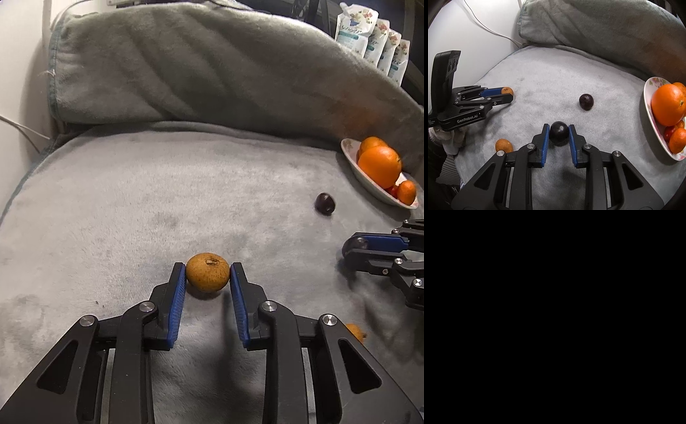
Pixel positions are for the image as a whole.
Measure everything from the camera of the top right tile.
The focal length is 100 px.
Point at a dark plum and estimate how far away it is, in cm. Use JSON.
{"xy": [559, 131], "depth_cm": 11.0}
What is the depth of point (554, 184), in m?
0.089
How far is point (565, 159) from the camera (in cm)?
10.9
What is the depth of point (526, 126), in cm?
14.7
